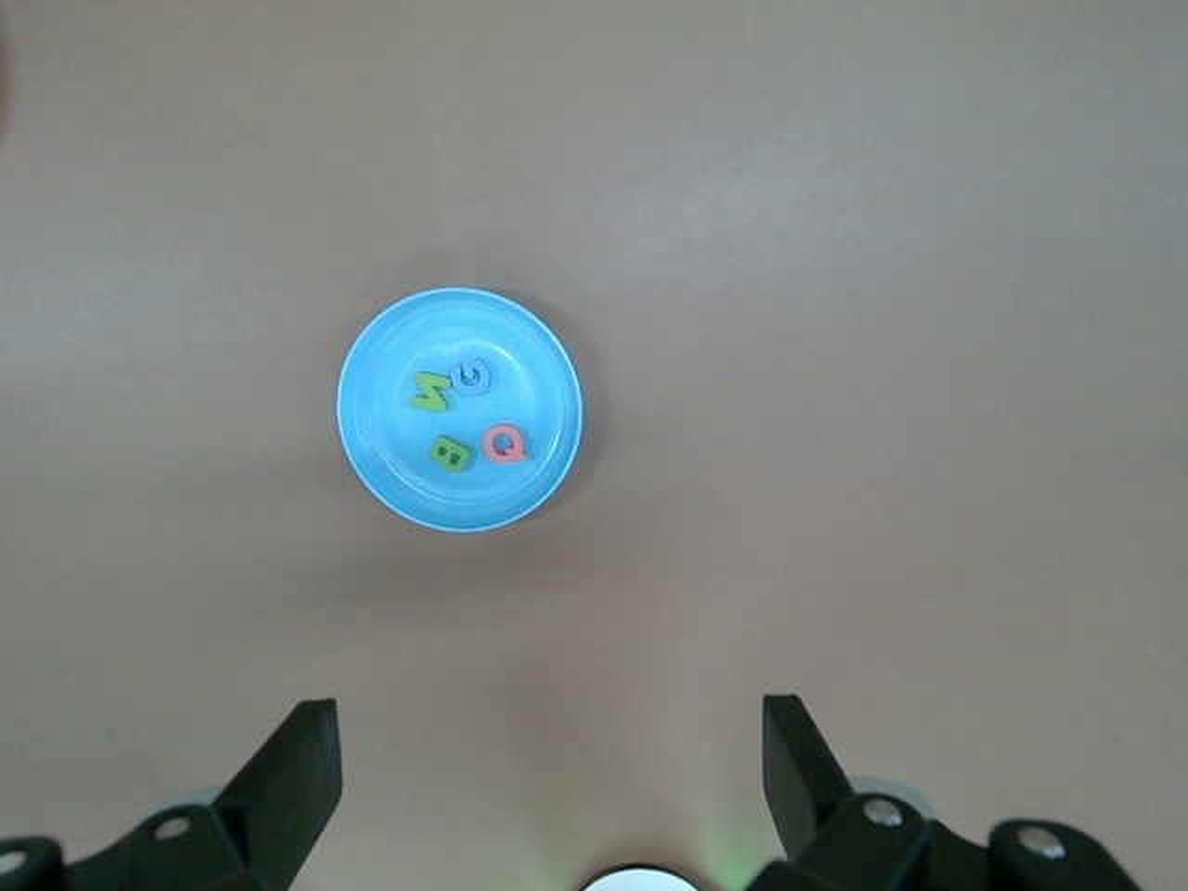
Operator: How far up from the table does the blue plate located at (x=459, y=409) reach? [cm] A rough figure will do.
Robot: 2
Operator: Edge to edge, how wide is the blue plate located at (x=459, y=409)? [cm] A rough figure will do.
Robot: 20
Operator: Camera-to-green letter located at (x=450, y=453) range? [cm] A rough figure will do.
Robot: 60
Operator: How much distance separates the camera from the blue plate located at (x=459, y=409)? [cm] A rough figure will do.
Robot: 60
